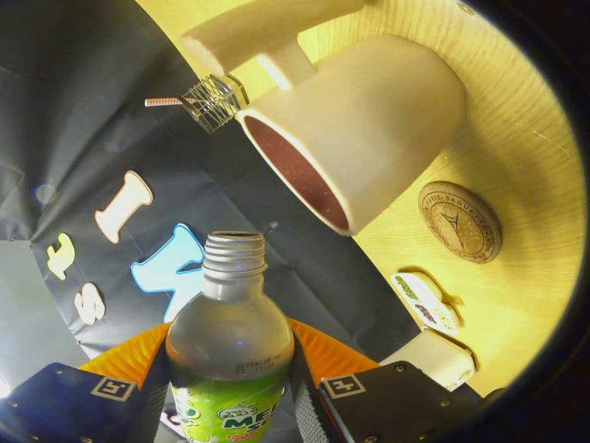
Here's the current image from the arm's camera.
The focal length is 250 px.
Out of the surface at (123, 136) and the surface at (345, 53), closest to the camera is the surface at (345, 53).
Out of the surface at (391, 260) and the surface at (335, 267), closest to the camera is the surface at (391, 260).
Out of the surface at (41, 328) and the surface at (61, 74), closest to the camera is the surface at (61, 74).
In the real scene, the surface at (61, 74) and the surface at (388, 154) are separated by 87.5 centimeters, point to point.
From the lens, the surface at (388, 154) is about 7.8 centimeters away.
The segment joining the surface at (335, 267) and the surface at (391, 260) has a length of 21.5 centimeters.
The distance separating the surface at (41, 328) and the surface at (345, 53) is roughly 169.4 centimeters.
